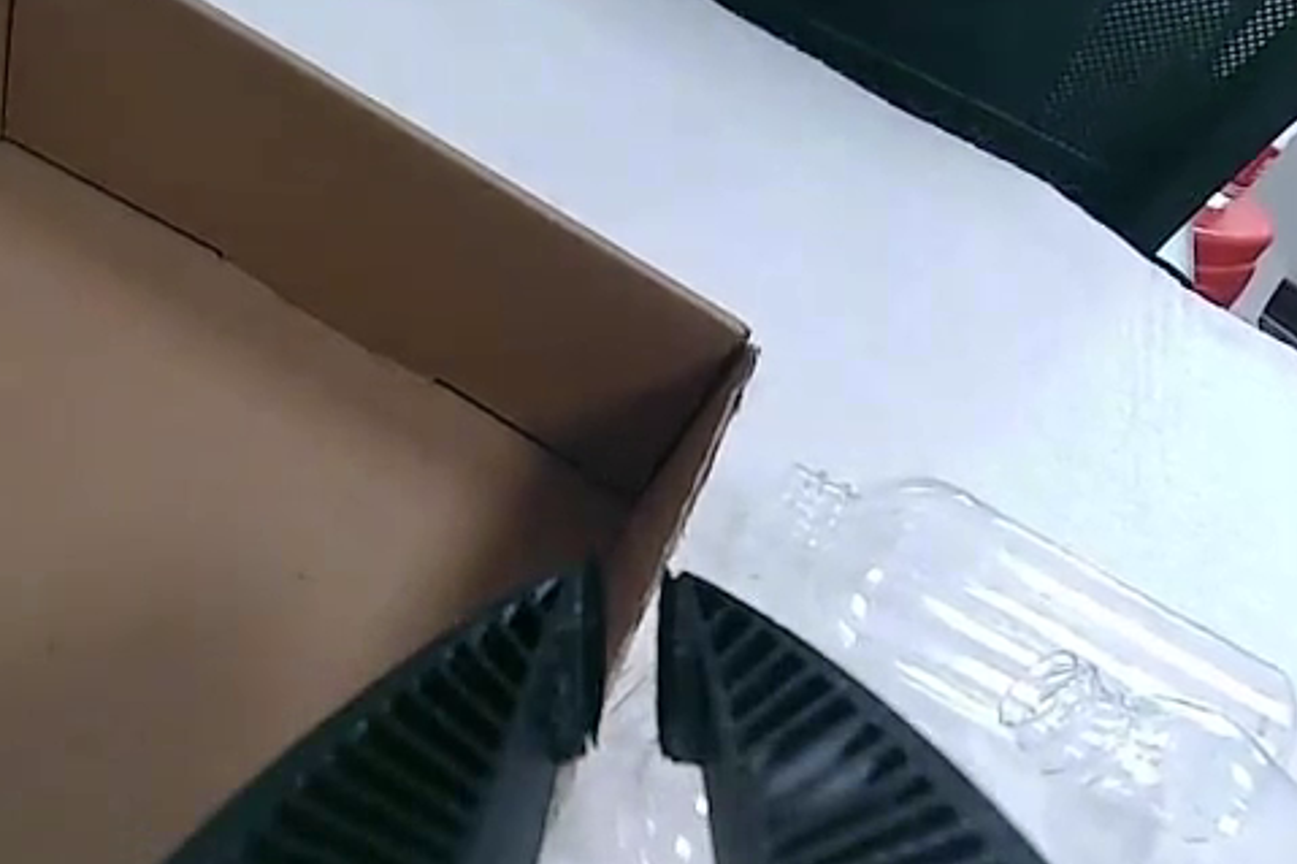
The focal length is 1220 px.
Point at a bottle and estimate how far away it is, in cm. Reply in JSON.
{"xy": [1119, 697], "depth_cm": 30.1}
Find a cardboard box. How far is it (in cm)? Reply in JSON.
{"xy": [204, 385], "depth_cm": 23.7}
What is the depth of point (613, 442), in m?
0.257
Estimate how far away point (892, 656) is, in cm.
28.0
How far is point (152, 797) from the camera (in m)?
0.189
